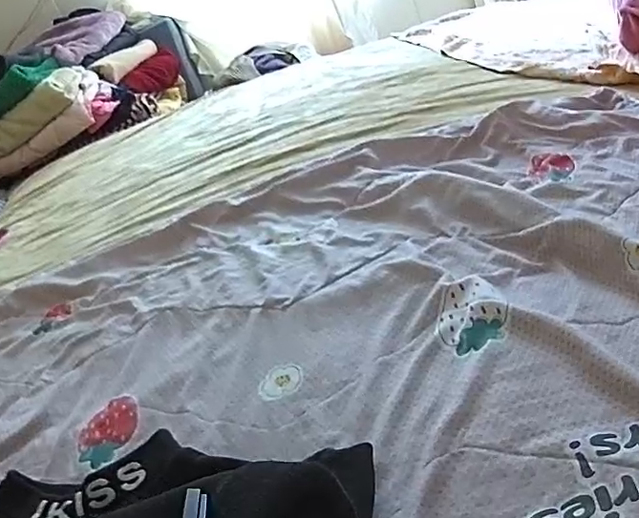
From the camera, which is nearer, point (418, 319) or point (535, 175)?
point (418, 319)

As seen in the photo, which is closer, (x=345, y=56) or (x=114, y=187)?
(x=114, y=187)

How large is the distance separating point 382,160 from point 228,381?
0.343 m

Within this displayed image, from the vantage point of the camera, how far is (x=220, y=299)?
537 mm

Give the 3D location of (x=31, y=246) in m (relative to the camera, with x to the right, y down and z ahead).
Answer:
(-0.520, -0.037, 0.978)

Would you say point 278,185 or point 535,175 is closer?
point 535,175

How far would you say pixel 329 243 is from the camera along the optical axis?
0.564m

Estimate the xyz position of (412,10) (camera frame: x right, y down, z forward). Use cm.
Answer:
(46.7, -119.6, 260.5)

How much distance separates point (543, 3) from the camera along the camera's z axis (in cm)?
141.3

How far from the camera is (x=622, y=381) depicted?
0.992 feet

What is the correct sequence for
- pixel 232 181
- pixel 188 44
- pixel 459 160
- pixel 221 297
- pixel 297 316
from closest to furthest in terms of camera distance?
pixel 297 316 → pixel 221 297 → pixel 459 160 → pixel 232 181 → pixel 188 44

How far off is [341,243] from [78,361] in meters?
0.280

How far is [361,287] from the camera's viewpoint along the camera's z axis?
18.86 inches

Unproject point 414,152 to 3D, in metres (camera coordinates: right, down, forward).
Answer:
(0.109, -0.123, 0.658)

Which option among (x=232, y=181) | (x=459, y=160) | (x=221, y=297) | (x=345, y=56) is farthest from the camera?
(x=345, y=56)

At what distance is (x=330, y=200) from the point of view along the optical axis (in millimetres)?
648

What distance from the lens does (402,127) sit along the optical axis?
82.5 cm

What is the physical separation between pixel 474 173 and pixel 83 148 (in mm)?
1413

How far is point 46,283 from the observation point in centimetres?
68.1

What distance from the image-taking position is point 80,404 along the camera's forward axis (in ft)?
1.549

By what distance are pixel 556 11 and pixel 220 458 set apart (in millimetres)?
1356

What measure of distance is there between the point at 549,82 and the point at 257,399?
2.297ft

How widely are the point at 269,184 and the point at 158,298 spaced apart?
0.735 ft
